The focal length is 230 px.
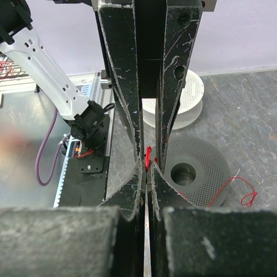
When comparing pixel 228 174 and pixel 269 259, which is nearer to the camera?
pixel 269 259

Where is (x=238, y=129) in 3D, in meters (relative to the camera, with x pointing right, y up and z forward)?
(0.275, 0.025, 0.606)

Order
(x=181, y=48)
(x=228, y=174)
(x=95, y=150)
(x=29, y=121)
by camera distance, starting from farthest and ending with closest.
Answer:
(x=29, y=121), (x=95, y=150), (x=228, y=174), (x=181, y=48)

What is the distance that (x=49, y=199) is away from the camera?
22.85 inches

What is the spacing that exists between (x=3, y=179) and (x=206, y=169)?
0.550 m

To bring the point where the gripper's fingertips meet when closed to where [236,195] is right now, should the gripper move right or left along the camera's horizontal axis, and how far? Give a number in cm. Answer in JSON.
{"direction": "right", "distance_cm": 22.0}

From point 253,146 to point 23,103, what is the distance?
29.98 inches

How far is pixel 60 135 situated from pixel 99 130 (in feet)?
0.521

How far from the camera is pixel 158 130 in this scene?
17.1cm

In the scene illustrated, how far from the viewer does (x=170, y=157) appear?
51.9cm

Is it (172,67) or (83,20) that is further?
(83,20)

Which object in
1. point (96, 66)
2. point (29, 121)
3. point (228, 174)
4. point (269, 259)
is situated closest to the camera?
point (269, 259)

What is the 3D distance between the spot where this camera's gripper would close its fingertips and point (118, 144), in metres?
0.501

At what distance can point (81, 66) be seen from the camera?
823 millimetres

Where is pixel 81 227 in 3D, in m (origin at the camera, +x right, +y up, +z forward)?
(-0.009, -0.013, 0.034)

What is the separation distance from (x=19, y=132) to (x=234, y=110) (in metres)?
0.669

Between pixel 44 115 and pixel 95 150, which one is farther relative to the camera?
pixel 44 115

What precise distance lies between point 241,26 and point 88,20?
470 millimetres

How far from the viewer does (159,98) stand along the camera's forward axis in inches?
6.63

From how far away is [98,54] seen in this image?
2.573 feet

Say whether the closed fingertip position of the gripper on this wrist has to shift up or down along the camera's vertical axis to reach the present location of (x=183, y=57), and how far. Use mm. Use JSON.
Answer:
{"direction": "up", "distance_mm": 72}

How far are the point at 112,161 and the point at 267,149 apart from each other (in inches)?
15.91

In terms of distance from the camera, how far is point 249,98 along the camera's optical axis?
662 mm

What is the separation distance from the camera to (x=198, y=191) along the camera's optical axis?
0.461 m

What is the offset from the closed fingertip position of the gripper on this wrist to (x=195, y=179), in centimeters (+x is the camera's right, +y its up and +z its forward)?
(11.8, -6.9, 32.9)

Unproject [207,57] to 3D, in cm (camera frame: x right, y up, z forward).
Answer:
(24.0, 28.2, 77.2)

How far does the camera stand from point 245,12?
0.645 meters
